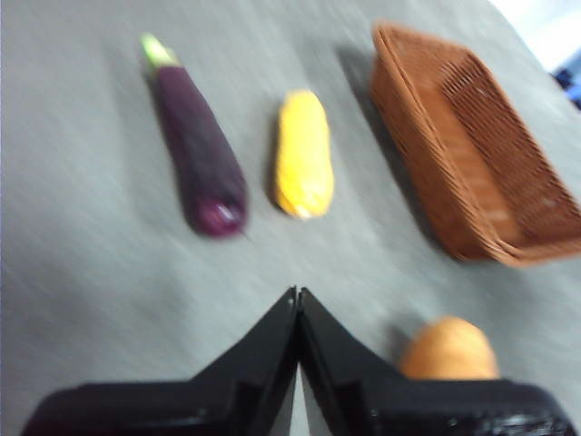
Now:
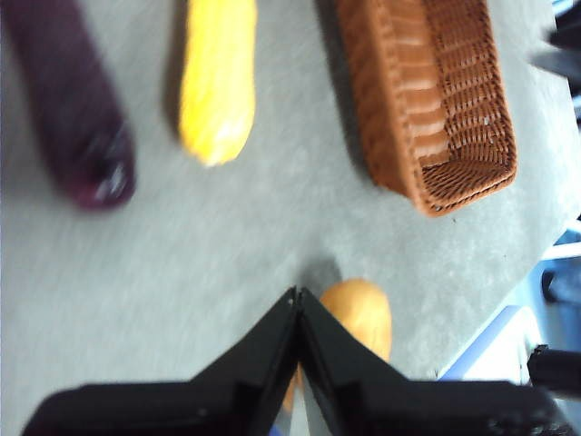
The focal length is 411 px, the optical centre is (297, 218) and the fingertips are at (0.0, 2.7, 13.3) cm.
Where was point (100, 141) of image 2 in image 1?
[225, 185]
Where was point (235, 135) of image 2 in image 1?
[322, 194]
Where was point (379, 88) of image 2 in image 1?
[435, 170]
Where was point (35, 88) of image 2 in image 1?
[182, 154]
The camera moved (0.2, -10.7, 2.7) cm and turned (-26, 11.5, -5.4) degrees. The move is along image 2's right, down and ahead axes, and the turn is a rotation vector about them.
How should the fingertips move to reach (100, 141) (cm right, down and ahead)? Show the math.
Match in image 1: (225, 185)
Lens distortion: small
Without the rotation = (225, 185) rotated by (26, -11.5, 5.4) degrees = (128, -48)
Disparity in y = -48 − 141 = -189 px
Pixels from centre = -48 − 218 = -266 px
Depth = (focal length × move down − pixels from centre × move ahead) / disparity = (411 × (-10.7) − (-266) × 2.7) / (-189) = (-4397.7 − (-718.2)) / (-189) = -3679.5 / (-189) = 19.5 cm
Right of the camera = (x − centre x) × depth / focal length = (100 − 297) × 19.5 / 411 = -9.3 cm
Down from the camera = (y − centre y) × depth / focal length = (141 − 218) × 19.5 / 411 = -3.7 cm
Offset = (right, down, depth) − fingertips = (-9.3, -3.7, 19.5) − (0.0, 2.7, 13.3) = (-9.3, -6.4, 6.2) cm
Would closing now pinch that exact spot? no
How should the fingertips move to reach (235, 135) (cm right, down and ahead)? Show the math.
Match in image 1: (322, 194)
Lens distortion: small
Without the rotation = (322, 194) rotated by (26, -11.5, 5.4) degrees = (248, -16)
Disparity in y = -16 − 135 = -151 px
Pixels from centre = -16 − 218 = -234 px
Depth = (focal length × move down − pixels from centre × move ahead) / disparity = (411 × (-10.7) − (-234) × 2.7) / (-151) = (-4397.7 − (-631.8)) / (-151) = -3765.9 / (-151) = 24.9 cm
Right of the camera = (x − centre x) × depth / focal length = (235 − 297) × 24.9 / 411 = -3.8 cm
Down from the camera = (y − centre y) × depth / focal length = (135 − 218) × 24.9 / 411 = -5.0 cm
Offset = (right, down, depth) − fingertips = (-3.8, -5.0, 24.9) − (0.0, 2.7, 13.3) = (-3.8, -7.7, 11.6) cm
Would closing now pinch that exact spot? no
